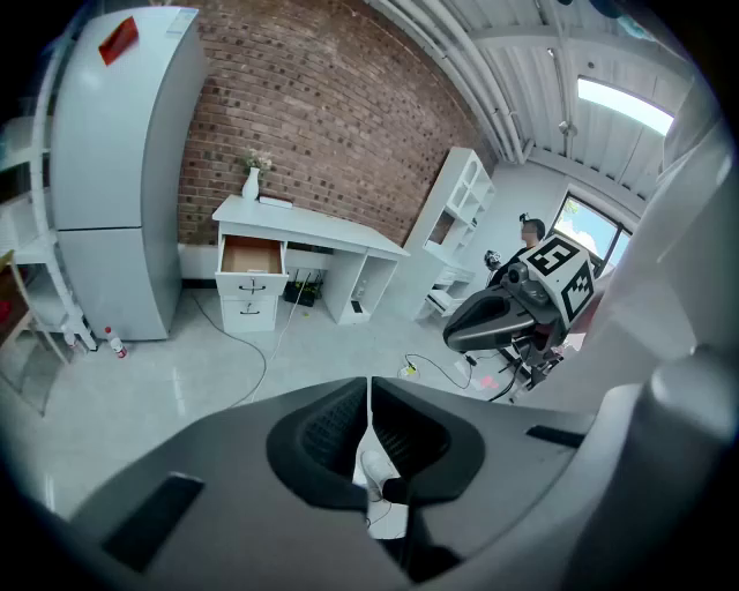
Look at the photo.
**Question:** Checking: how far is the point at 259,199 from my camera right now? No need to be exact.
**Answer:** about 1.1 metres

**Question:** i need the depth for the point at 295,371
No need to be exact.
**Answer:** about 1.1 metres

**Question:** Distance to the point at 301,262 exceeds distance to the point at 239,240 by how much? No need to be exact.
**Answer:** about 0.7 metres

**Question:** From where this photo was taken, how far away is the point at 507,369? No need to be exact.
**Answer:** about 2.1 metres

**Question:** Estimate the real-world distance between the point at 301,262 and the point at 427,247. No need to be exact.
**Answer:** about 1.6 metres

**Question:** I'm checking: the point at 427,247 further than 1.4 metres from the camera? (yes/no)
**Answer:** yes

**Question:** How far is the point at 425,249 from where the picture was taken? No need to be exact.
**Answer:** about 2.2 metres

